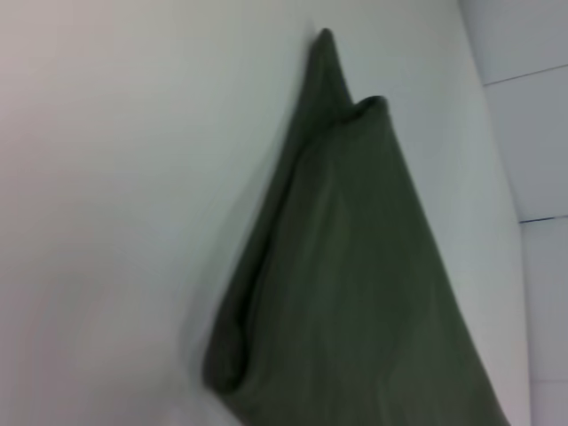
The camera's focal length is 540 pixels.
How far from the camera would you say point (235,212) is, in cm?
22.9cm.
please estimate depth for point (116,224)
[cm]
16.9cm.
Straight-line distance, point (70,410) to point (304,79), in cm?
22.7cm.
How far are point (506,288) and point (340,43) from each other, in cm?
66.7cm.
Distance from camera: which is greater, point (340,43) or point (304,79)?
Point (340,43).
